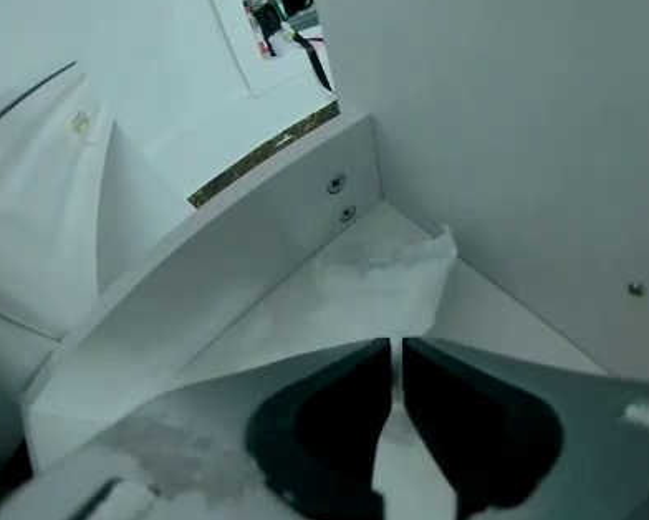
Q1. Please tell me whether the drawer floor located at (267, 320) or the spot at pixel (189, 98) is farther from the camera.
A1. The spot at pixel (189, 98) is further away.

Q2. Please tell me whether the spot at pixel (282, 264) or the spot at pixel (591, 277) is farther from the camera.
A2. The spot at pixel (282, 264) is further away.

Q3. Please tell me whether the spot at pixel (442, 106) or the spot at pixel (343, 130) is farther from the camera.
A3. The spot at pixel (343, 130) is further away.

Q4. Please tell me whether the spot at pixel (426, 232) or the spot at pixel (504, 169) is farther from the camera.
A4. The spot at pixel (426, 232) is further away.

Q5. Taking depth into account, what's the distance between the spot at pixel (591, 277) and the drawer floor located at (267, 320)?
A5. Around 19.4 cm, point to point.

Q6. What's the length of the vector from the spot at pixel (426, 232) to the spot at pixel (343, 130)?
A6. I get 9.5 cm.

